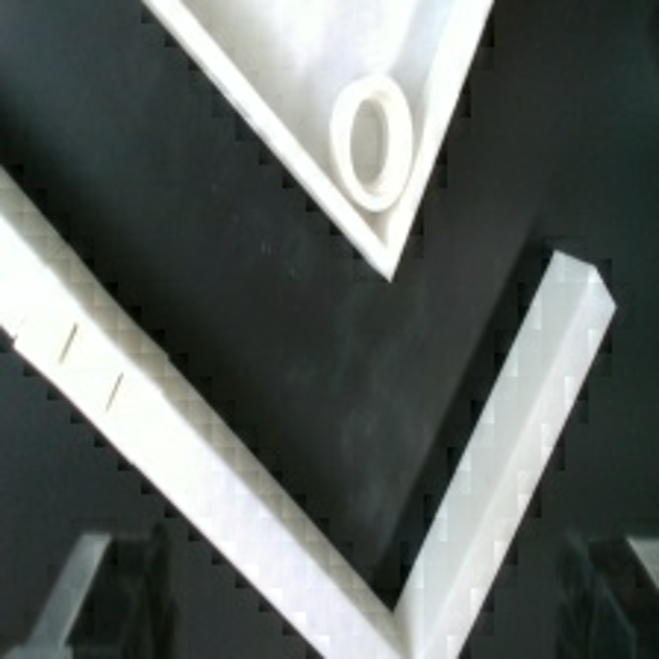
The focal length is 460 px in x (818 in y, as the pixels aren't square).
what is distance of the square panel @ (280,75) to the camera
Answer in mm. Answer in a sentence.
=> The estimated depth of the square panel @ (280,75) from the camera is 209 mm.
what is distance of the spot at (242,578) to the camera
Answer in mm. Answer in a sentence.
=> The estimated depth of the spot at (242,578) from the camera is 242 mm.
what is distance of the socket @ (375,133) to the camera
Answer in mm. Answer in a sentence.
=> The estimated depth of the socket @ (375,133) from the camera is 219 mm.
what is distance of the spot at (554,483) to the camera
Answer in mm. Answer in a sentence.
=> The estimated depth of the spot at (554,483) from the camera is 285 mm.
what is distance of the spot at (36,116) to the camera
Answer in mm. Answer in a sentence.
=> The estimated depth of the spot at (36,116) from the camera is 191 mm.
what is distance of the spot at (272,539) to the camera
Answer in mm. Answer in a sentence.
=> The estimated depth of the spot at (272,539) from the camera is 211 mm.
